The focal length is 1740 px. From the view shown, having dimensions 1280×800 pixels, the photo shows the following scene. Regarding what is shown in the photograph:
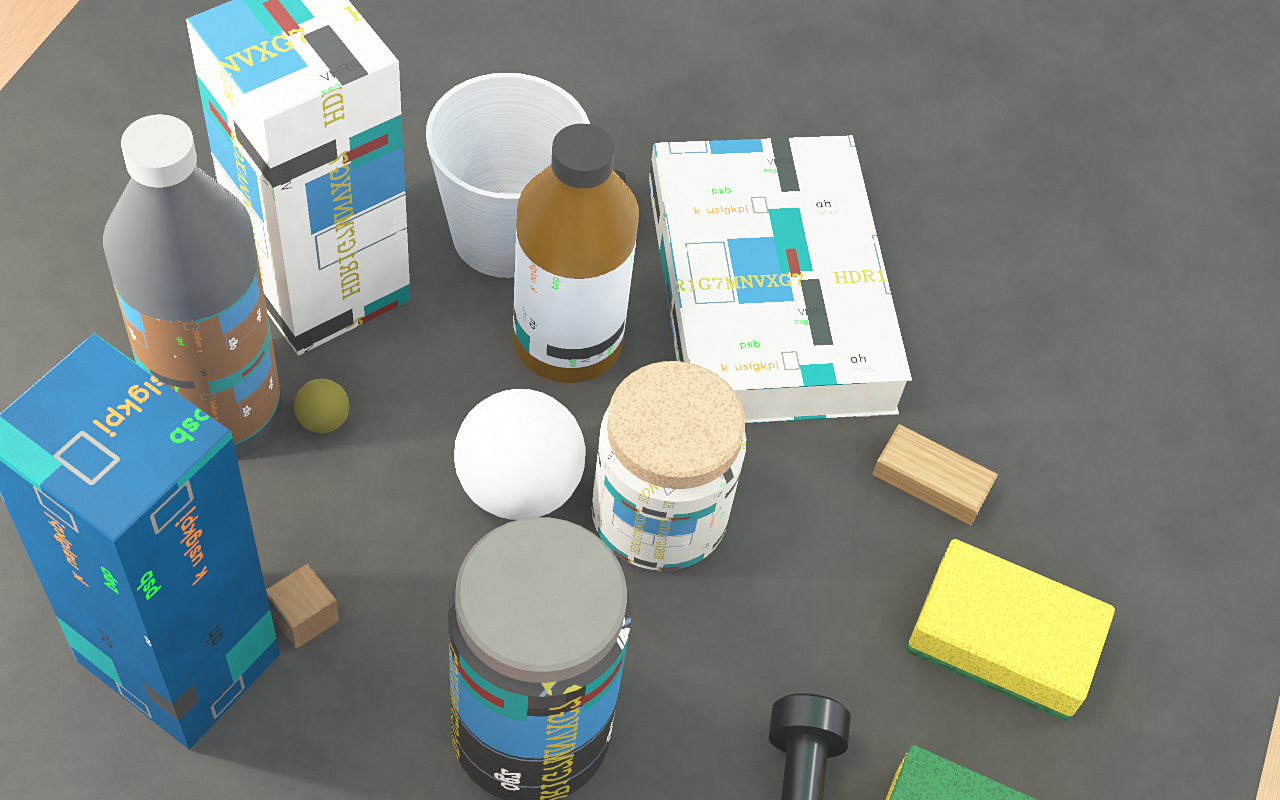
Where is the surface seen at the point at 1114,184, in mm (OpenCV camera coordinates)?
(290, -132, 1065)

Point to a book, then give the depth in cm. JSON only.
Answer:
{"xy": [778, 275], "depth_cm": 96.2}

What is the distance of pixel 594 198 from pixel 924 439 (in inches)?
8.96

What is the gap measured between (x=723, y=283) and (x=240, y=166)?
266mm

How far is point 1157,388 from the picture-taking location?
3.229ft

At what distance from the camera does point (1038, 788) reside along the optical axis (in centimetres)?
84.8

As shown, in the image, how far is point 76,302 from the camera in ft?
3.137

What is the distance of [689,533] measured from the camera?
0.860 m

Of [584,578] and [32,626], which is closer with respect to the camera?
[584,578]

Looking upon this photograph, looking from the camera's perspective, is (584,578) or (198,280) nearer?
(584,578)

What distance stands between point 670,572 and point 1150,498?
26.8 centimetres

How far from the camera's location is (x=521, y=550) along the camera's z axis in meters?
0.724

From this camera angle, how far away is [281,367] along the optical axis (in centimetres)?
94.4

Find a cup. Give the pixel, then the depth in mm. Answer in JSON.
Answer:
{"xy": [495, 156], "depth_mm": 996}

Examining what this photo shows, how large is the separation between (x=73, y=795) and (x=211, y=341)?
220 mm

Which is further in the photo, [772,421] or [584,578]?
[772,421]

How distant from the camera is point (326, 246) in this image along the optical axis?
88.9cm

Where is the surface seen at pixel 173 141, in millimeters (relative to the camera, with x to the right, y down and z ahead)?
(-200, -111, 747)

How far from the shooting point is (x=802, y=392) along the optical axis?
0.932 metres
